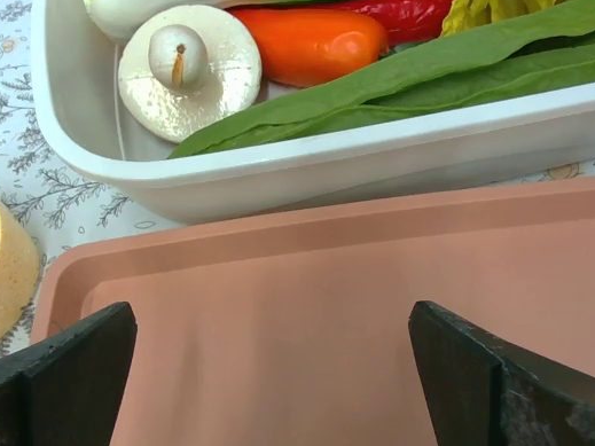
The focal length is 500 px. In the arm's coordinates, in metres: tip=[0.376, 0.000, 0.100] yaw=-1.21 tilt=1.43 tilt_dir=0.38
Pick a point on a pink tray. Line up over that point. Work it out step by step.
Pink tray: at (274, 430)
Spot straight below the gripper: (290, 382)
Gap right in the picture ~ -0.007 m
Gap up in the picture ~ -0.019 m
Picture right, in the arm's axes = (cos(yaw), sin(yaw)) = (cos(-1.21), sin(-1.21)) = (0.353, -0.936)
Picture up, in the arm's axes = (-sin(yaw), cos(yaw)) = (0.936, 0.353)
Move = gap right * picture right + gap up * picture up = -0.007 * (0.353, -0.936) + (-0.019) * (0.936, 0.353) = (-0.020, 0.000) m
New position = tip + move = (0.376, 0.000) + (-0.020, 0.000) = (0.356, 0.000) m
Distance to move = sqrt((-0.020)**2 + 0.000**2) = 0.02000 m
Lined up to begin with (within 0.02 m)? 0.02000 >= 0.02, so no
